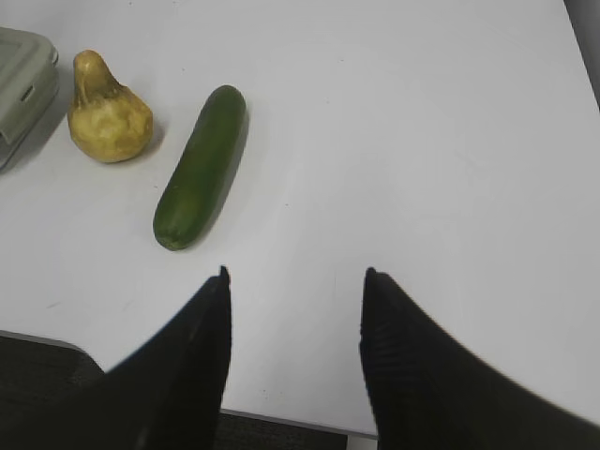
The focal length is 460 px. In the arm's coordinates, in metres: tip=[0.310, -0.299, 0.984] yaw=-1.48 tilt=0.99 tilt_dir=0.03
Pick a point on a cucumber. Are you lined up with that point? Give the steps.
Cucumber: at (199, 168)
Going straight down, the gripper lands at: (263, 422)
Offset right in the picture ≈ -0.058 m
Offset up in the picture ≈ 0.179 m
Picture right, in the arm's axes = (cos(yaw), sin(yaw)) = (cos(-1.48), sin(-1.48)) = (0.091, -0.996)
Picture up, in the arm's axes = (-sin(yaw), cos(yaw)) = (0.996, 0.091)
Move = offset right · picture right + offset up · picture up = -0.058 · (0.091, -0.996) + 0.179 · (0.996, 0.091) = (0.173, 0.074) m
Target = tip + move = (0.310, -0.299) + (0.173, 0.074) = (0.483, -0.225) m
Length of the move = √(0.173² + 0.074²) = 0.188 m
Lined up (within 0.02 m)? 0.188 ≥ 0.02, so no
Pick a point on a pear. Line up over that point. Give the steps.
Pear: at (108, 116)
Going straight down, the gripper lands at: (263, 422)
Offset right in the picture ≈ -0.131 m
Offset up in the picture ≈ 0.216 m
Picture right, in the arm's axes = (cos(yaw), sin(yaw)) = (cos(-1.48), sin(-1.48)) = (0.091, -0.996)
Picture up, in the arm's axes = (-sin(yaw), cos(yaw)) = (0.996, 0.091)
Move = offset right · picture right + offset up · picture up = -0.131 · (0.091, -0.996) + 0.216 · (0.996, 0.091) = (0.203, 0.150) m
Target = tip + move = (0.310, -0.299) + (0.203, 0.150) = (0.513, -0.149) m
Length of the move = √(0.203² + 0.150²) = 0.252 m
Lined up already (within 0.02 m)? 0.252 ≥ 0.02, so no
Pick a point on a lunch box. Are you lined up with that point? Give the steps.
Lunch box: at (21, 79)
Going straight down, the gripper lands at: (263, 422)
Offset right in the picture ≈ -0.205 m
Offset up in the picture ≈ 0.250 m
Picture right, in the arm's axes = (cos(yaw), sin(yaw)) = (cos(-1.48), sin(-1.48)) = (0.091, -0.996)
Picture up, in the arm's axes = (-sin(yaw), cos(yaw)) = (0.996, 0.091)
Move = offset right · picture right + offset up · picture up = -0.205 · (0.091, -0.996) + 0.250 · (0.996, 0.091) = (0.230, 0.227) m
Target = tip + move = (0.310, -0.299) + (0.230, 0.227) = (0.540, -0.072) m
Length of the move = √(0.230² + 0.227²) = 0.323 m
Lined up (within 0.02 m)? 0.323 ≥ 0.02, so no
